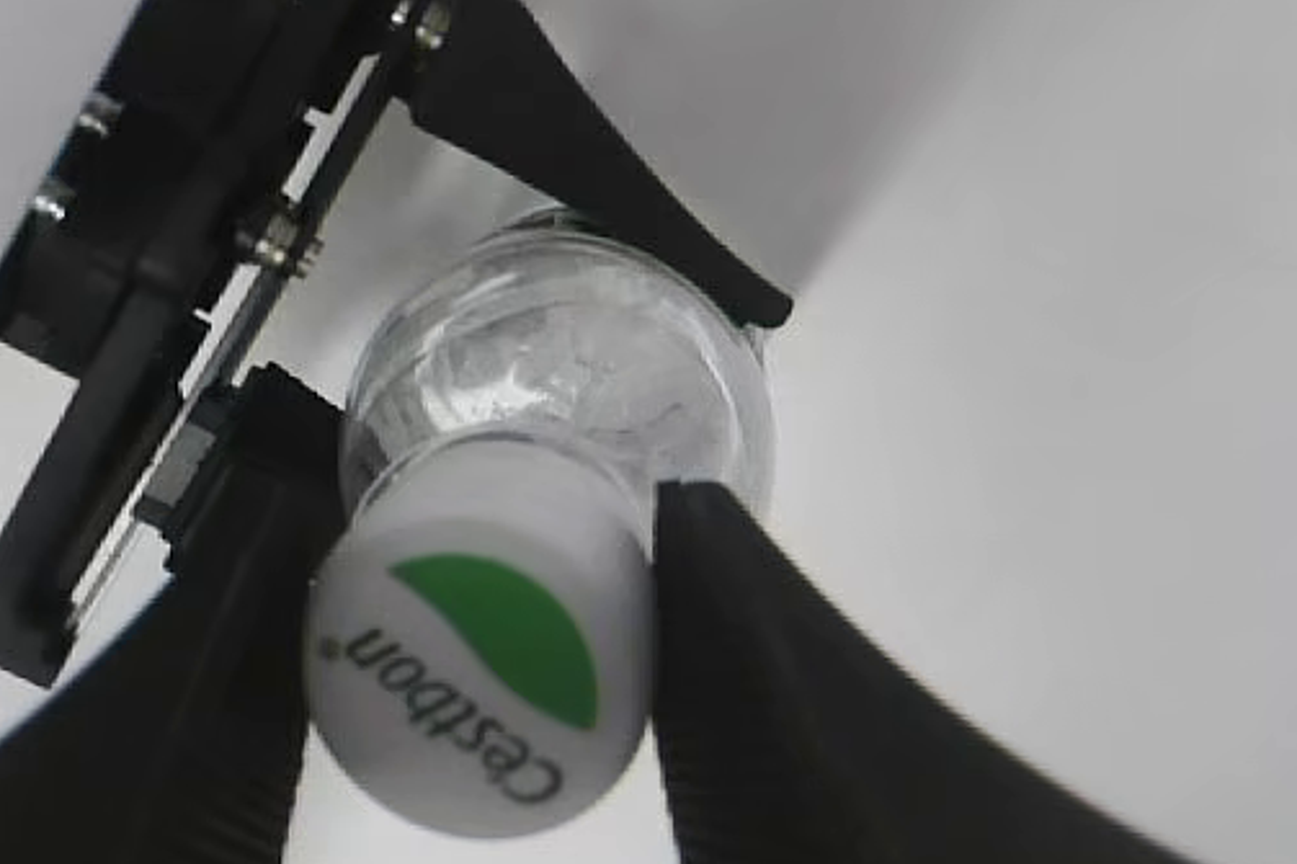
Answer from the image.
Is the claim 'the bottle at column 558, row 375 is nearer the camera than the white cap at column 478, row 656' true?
No
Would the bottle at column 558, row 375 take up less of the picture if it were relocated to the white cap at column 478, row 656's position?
No
